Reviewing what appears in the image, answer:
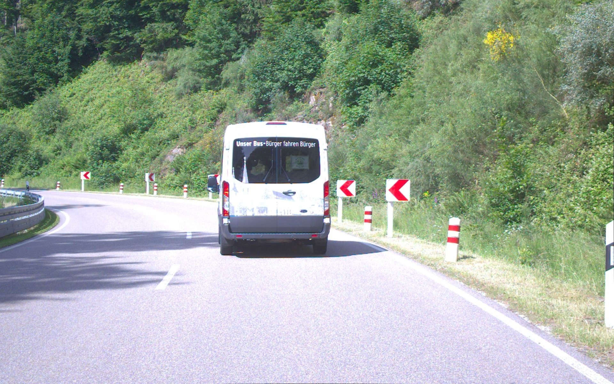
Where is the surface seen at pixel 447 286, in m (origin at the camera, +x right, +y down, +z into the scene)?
(1.93, 1.33, 14.91)

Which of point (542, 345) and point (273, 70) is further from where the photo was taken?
point (273, 70)

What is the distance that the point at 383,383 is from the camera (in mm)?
8043

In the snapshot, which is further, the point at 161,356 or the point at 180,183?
the point at 180,183

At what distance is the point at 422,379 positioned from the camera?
820 centimetres

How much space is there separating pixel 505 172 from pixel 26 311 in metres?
18.9

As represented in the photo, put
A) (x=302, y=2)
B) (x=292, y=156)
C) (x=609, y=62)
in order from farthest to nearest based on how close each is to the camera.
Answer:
(x=302, y=2)
(x=609, y=62)
(x=292, y=156)

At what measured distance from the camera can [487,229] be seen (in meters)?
24.6

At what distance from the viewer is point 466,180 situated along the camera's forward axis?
31282 millimetres

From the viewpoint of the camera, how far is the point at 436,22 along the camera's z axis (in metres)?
65.4

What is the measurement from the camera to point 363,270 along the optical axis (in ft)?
56.7

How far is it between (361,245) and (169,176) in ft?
180

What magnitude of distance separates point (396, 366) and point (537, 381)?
1131mm

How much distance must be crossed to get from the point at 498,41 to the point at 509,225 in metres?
16.7

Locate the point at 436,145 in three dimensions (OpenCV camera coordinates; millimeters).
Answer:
(4233, -1368, 35349)

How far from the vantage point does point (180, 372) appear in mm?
8468

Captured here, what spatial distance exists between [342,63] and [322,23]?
738 cm

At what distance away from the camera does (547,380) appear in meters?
8.33

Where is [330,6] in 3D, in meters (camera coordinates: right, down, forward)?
(1.77, -12.76, 77.46)

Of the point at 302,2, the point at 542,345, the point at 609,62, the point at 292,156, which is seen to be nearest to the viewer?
the point at 542,345

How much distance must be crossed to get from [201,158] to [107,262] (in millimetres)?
49113

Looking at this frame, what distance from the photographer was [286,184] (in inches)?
753

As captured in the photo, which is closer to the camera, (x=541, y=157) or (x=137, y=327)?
(x=137, y=327)
